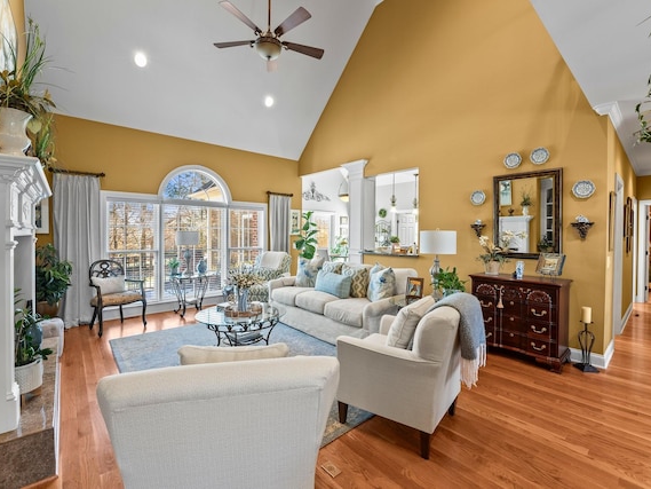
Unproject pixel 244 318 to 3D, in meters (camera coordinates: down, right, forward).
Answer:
(0.77, -0.84, 3.32)

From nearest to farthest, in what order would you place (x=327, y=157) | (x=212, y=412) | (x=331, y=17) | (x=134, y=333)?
(x=212, y=412) < (x=134, y=333) < (x=331, y=17) < (x=327, y=157)

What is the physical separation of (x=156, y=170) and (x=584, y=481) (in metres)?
6.43

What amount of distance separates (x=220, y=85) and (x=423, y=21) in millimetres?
3460

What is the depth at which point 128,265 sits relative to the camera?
5.50 meters

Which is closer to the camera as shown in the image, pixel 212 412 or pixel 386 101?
pixel 212 412

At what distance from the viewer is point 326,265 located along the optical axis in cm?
469

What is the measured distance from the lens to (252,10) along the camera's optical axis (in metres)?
4.72

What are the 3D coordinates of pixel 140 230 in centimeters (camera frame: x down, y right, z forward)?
(-24, -320, 560)

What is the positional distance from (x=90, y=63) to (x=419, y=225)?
17.3 feet

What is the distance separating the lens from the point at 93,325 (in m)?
4.76

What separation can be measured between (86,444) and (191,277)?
3.44 m

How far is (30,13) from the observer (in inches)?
155

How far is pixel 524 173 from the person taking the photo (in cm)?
384

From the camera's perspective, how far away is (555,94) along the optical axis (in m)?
3.60

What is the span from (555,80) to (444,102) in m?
1.41

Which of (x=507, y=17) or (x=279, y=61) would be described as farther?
(x=279, y=61)

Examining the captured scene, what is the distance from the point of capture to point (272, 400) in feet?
3.65

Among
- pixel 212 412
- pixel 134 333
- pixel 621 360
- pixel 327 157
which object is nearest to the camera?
pixel 212 412

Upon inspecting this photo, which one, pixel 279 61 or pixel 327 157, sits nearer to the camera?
pixel 279 61

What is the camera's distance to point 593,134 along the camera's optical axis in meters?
3.36

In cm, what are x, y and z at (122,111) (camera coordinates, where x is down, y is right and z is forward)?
(-211, -321, 515)

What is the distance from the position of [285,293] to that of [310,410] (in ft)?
11.6
